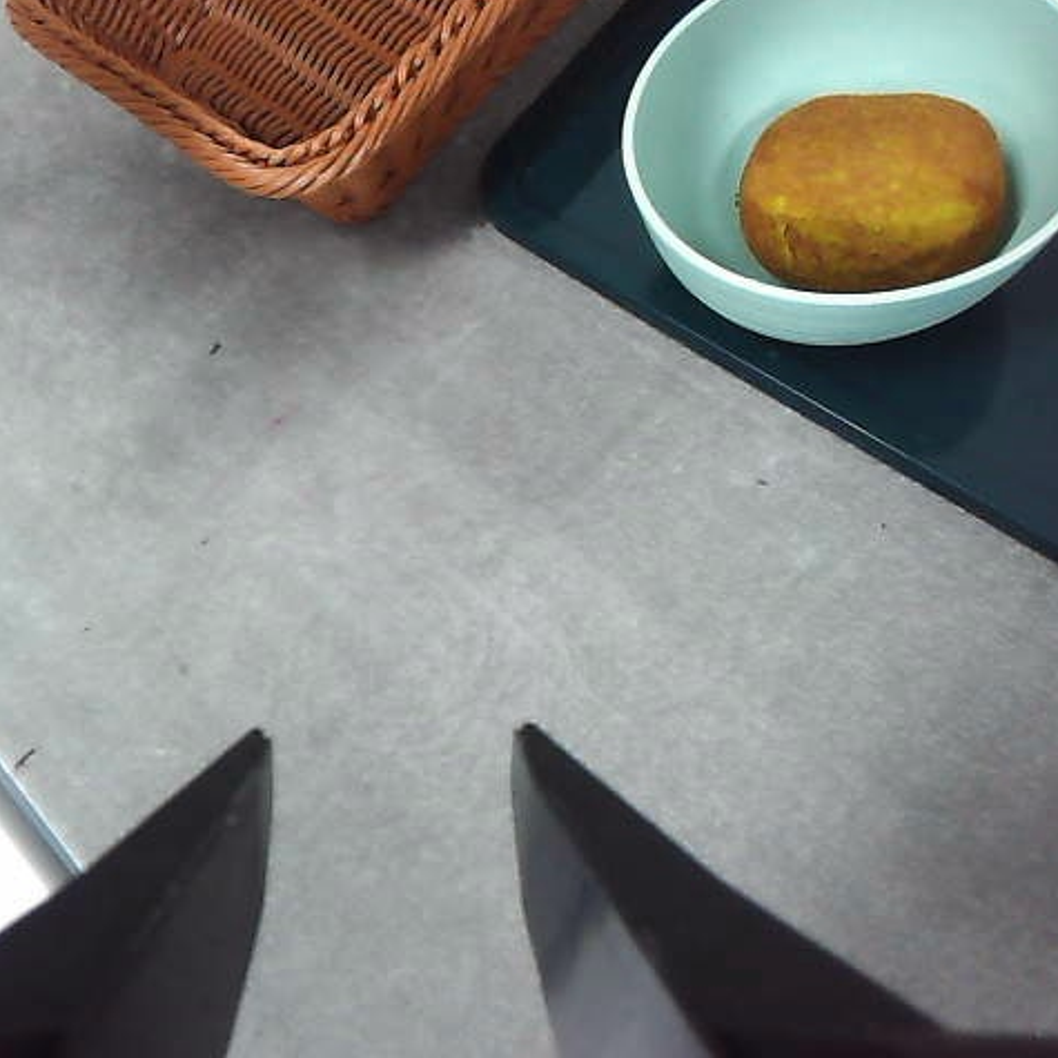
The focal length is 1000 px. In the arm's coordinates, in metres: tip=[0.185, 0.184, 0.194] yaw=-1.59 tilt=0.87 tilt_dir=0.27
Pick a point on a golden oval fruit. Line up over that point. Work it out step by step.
Golden oval fruit: at (874, 192)
Spot straight below the gripper: (585, 902)
Offset right in the image ~ 0.096 m
Offset up in the image ~ 0.170 m
Image right, in the arm's axes = (cos(yaw), sin(yaw)) = (cos(-1.59), sin(-1.59)) = (-0.019, -1.000)
Image up, in the arm's axes = (-sin(yaw), cos(yaw)) = (1.000, -0.019)
Move = offset right * image right + offset up * image up = 0.096 * (-0.019, -1.000) + 0.170 * (1.000, -0.019) = (0.168, -0.099) m
New position = tip + move = (0.185, 0.184) + (0.168, -0.099) = (0.353, 0.085) m
Length of the move = sqrt(0.168**2 + (-0.099)**2) = 0.195 m
Lined up before moving (within 0.02 m)? 0.195 >= 0.02, so no
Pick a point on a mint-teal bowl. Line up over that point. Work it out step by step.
Mint-teal bowl: at (673, 123)
Spot straight below the gripper: (585, 902)
Offset right in the image ~ 0.049 m
Offset up in the image ~ 0.211 m
Image right, in the arm's axes = (cos(yaw), sin(yaw)) = (cos(-1.59), sin(-1.59)) = (-0.019, -1.000)
Image up, in the arm's axes = (-sin(yaw), cos(yaw)) = (1.000, -0.019)
Move = offset right * image right + offset up * image up = 0.049 * (-0.019, -1.000) + 0.211 * (1.000, -0.019) = (0.210, -0.053) m
New position = tip + move = (0.185, 0.184) + (0.210, -0.053) = (0.395, 0.131) m
Length of the move = sqrt(0.210**2 + (-0.053)**2) = 0.217 m
Lined up before moving (within 0.02 m)? 0.217 >= 0.02, so no
